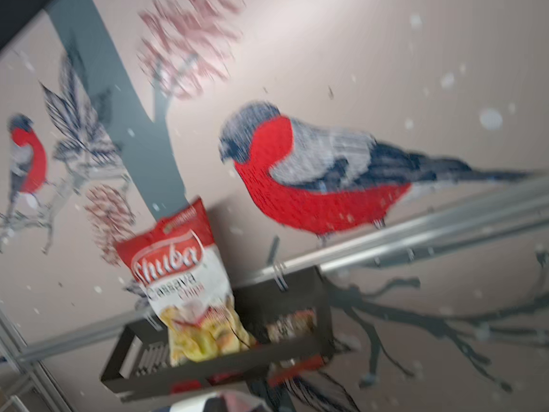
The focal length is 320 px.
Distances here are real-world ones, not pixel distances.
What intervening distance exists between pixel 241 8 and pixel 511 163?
399 mm

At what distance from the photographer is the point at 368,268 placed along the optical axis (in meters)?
0.57

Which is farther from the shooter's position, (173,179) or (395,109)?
(173,179)

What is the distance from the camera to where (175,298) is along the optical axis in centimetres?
47.9

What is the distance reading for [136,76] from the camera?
509mm

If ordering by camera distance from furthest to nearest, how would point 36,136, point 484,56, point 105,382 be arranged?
point 36,136, point 105,382, point 484,56

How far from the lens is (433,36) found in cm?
43.3

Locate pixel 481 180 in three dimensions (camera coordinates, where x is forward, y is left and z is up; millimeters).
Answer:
(470, -266, 28)

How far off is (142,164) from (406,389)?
0.62m

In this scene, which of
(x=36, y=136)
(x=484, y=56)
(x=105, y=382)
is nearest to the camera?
(x=484, y=56)

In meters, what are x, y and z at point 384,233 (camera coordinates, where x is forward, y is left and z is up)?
(0.517, -0.162, -0.041)

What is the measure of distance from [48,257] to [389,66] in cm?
71.7

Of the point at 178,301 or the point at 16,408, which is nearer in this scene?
the point at 178,301

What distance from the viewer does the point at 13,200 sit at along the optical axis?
608 mm

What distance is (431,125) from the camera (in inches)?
18.27

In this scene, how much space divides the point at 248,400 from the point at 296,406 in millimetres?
700

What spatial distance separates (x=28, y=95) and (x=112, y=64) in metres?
0.19

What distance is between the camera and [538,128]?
1.442 feet

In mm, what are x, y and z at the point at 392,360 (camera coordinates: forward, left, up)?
(611, -211, -267)

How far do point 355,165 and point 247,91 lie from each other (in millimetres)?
190

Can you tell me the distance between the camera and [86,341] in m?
0.67

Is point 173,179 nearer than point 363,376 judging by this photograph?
Yes

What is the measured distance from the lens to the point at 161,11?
479 mm
